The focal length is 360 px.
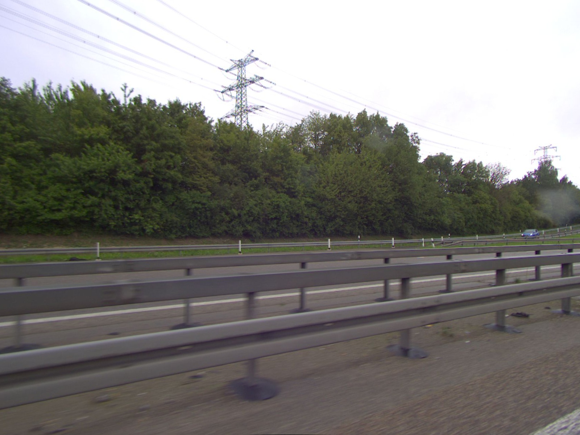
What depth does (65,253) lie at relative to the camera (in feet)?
78.5

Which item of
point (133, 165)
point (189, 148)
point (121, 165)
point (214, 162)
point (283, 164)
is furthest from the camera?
point (283, 164)

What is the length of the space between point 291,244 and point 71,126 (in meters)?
21.1

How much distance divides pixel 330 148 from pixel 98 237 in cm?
3407

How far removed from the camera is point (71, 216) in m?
26.1

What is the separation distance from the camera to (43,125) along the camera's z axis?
26.1 metres

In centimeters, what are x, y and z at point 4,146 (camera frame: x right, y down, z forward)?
(-1912, -459, 2391)

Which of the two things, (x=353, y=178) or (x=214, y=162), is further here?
(x=353, y=178)

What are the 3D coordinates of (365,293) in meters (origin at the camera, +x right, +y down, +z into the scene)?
(1.65, 1.60, 7.82)

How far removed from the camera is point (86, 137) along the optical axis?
27.3 metres

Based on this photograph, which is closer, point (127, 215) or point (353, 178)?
point (127, 215)

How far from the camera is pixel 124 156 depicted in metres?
26.7

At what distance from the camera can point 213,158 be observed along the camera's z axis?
36182 mm

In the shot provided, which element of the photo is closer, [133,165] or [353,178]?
[133,165]

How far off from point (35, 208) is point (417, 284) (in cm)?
2530

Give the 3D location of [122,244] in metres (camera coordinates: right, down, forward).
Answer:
(-11.04, 1.69, 23.57)

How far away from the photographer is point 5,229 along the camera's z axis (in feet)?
78.5

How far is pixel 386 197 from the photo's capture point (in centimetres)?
4382

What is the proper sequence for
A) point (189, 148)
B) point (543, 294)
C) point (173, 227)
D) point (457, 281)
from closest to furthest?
point (543, 294) < point (457, 281) < point (173, 227) < point (189, 148)

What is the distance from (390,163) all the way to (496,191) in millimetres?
38724

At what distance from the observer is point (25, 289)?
8.75 m

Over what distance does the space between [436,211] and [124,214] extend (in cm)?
4544

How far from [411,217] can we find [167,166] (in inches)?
1394
